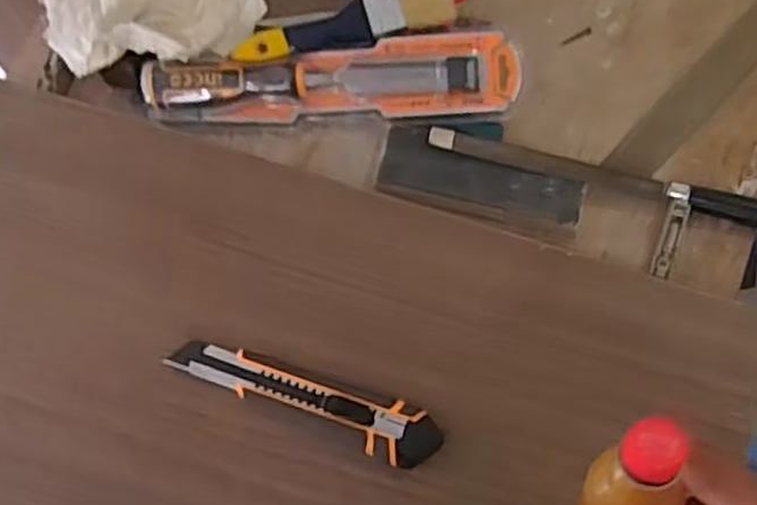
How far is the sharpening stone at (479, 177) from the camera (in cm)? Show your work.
Endpoints: (384, 154), (581, 205)
True span ~ 17.3 cm
Span in the image = sqrt((581 - 384)**2 + (205 - 154)**2) = 203 px
Focal length ~ 810 px
Depth = focal length * true span / span in the image = 810 * 17.3 / 203 = 69.0 cm
